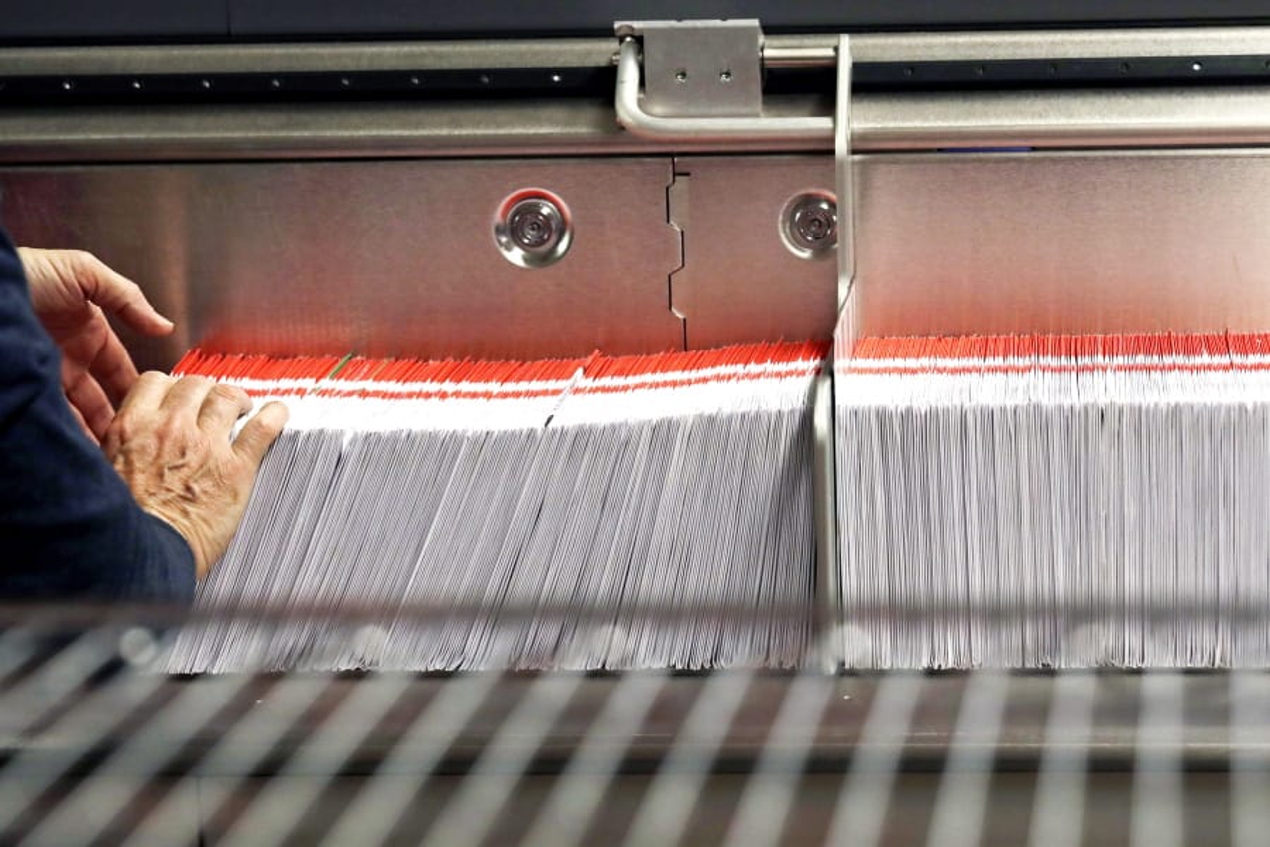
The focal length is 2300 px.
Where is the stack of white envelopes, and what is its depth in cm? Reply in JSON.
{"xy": [519, 513], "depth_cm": 125.6}
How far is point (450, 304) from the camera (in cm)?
141.9
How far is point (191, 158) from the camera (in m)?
1.399
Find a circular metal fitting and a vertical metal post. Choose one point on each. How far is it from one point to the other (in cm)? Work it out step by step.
Circular metal fitting: at (534, 229), depth ≈ 139.4 cm
Vertical metal post: at (823, 386), depth ≈ 125.6 cm
Offset in the image plane ≈ 19.1 cm
Depth offset = 139.4 - 125.6 = 13.8 cm
Distance = sqrt(offset in the image plane^2 + depth offset^2) = sqrt(19.1^2 + 13.8^2) = 23.6 cm
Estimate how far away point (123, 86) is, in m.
1.387
